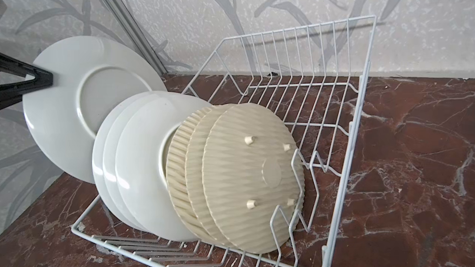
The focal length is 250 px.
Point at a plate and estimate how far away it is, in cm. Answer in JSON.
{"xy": [101, 73], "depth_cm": 34.1}
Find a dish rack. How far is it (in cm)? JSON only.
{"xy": [291, 70], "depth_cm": 65.7}
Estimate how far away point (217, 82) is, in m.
0.70
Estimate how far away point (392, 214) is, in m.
0.34
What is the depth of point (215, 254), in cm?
37.5
